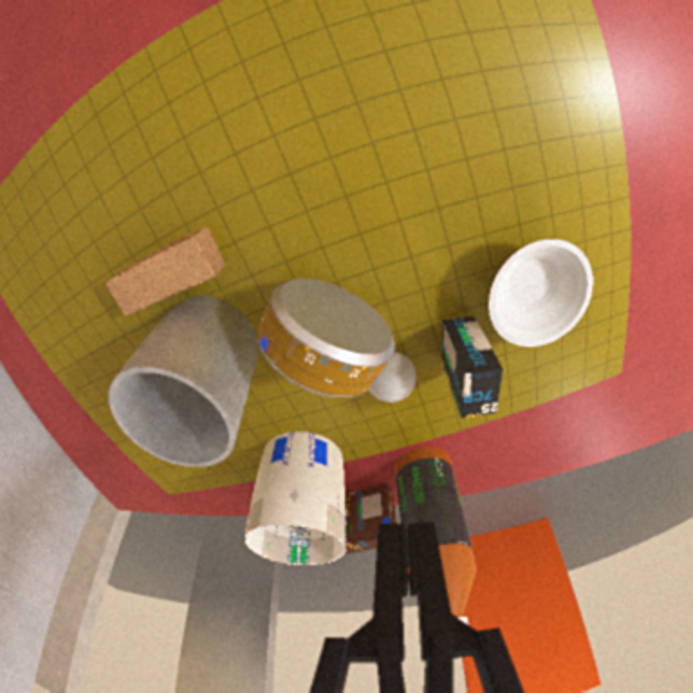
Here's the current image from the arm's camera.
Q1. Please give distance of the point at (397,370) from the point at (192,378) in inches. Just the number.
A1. 5.7

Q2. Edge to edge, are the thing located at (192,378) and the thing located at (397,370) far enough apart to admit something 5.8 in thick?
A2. No.

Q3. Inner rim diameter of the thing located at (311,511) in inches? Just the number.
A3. 3.4

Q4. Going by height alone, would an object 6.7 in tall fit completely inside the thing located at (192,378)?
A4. No.

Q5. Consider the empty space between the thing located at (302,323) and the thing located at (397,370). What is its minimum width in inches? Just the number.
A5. 0.4

